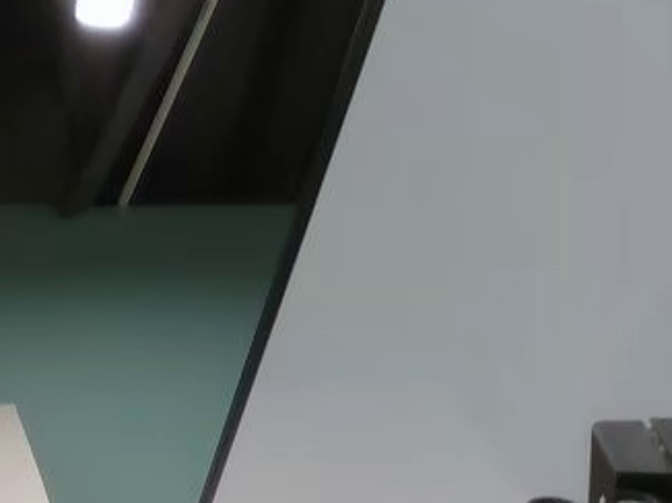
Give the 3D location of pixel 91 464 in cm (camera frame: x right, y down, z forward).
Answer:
(-38.1, 33.3, 195.2)

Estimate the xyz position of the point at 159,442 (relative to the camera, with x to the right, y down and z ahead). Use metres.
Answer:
(-0.288, 0.311, 2.037)

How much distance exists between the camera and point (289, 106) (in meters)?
2.853

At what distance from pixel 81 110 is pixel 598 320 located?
224.9 centimetres

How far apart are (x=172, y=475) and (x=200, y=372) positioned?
278 millimetres

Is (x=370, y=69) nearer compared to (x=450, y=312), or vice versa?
(x=450, y=312)

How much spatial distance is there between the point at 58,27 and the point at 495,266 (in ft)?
7.074

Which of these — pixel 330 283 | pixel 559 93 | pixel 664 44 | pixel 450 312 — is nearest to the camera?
pixel 664 44

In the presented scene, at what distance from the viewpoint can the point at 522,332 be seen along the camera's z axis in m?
0.530

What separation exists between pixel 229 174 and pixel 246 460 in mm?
2051

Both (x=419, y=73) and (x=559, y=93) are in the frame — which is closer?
(x=559, y=93)

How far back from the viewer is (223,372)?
223.3 centimetres

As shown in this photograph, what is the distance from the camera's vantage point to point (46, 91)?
102.93 inches

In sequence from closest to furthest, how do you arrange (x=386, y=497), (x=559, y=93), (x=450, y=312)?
(x=559, y=93)
(x=450, y=312)
(x=386, y=497)

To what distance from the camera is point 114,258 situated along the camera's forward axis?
2.433 m

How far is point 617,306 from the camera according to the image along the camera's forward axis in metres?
0.469

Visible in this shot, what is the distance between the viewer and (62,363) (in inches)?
84.15

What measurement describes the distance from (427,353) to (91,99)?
2098 millimetres

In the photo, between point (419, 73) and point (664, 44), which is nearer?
point (664, 44)

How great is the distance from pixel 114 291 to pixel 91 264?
88 millimetres

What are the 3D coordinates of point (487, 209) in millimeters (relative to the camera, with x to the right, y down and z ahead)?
(68, -19, 555)

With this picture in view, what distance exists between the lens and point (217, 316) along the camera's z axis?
2.368m

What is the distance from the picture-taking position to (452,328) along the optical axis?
58.6cm
